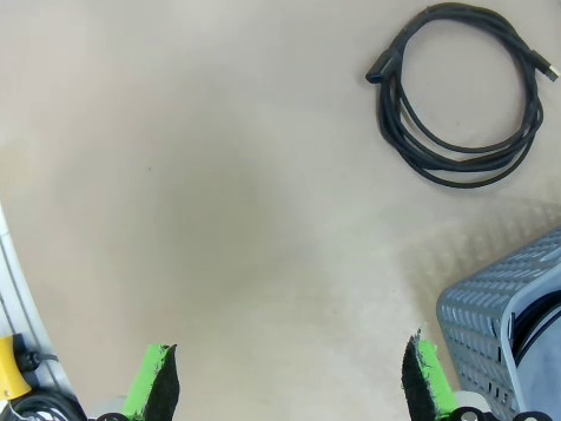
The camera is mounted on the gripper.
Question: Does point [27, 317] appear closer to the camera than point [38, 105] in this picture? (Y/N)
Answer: N

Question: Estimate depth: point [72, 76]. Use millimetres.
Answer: I'd estimate 339 millimetres.

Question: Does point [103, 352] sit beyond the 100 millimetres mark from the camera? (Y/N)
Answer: Y

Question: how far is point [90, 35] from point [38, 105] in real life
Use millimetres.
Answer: My estimate is 78 millimetres.

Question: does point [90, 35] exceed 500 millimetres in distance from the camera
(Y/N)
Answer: N

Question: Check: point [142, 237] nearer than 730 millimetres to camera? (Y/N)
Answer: Y

